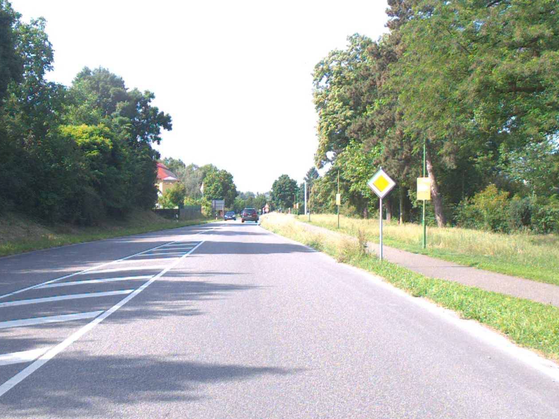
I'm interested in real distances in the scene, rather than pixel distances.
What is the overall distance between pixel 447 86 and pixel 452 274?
33.5 ft

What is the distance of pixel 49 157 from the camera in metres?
42.1

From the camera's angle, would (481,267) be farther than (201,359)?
Yes

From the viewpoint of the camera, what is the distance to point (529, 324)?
988 centimetres

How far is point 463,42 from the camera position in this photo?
27.3 metres

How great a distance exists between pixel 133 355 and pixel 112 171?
43327 mm

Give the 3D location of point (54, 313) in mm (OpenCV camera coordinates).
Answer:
(-3318, 1471, 10372)

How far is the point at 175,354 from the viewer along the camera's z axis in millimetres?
7666

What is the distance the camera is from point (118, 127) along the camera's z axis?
194 feet

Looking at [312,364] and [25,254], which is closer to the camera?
[312,364]

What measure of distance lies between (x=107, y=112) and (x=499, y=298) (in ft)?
186

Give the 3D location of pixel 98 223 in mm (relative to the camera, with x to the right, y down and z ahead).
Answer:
(-12600, 937, 49076)

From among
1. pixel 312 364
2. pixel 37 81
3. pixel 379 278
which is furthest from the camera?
pixel 37 81

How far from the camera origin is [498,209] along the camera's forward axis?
42027 millimetres

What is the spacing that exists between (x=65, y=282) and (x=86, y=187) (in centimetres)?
3095

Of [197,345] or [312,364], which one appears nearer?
[312,364]

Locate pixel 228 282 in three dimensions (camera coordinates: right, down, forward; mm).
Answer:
(-1096, 1495, 15339)

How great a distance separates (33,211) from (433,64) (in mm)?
24447

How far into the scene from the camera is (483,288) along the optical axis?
1452cm

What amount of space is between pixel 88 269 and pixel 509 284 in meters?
10.2

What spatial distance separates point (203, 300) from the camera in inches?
483

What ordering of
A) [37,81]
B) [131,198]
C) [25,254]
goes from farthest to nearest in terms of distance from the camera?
[131,198] → [37,81] → [25,254]

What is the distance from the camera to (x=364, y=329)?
968cm
